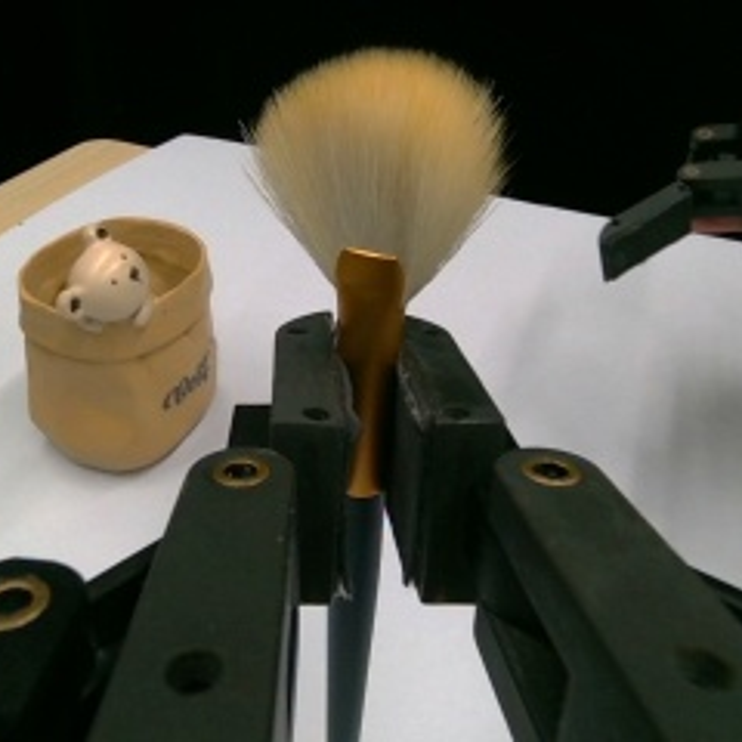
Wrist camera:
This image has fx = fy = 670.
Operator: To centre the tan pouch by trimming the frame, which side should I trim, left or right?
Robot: right
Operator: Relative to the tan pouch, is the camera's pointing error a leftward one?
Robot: no
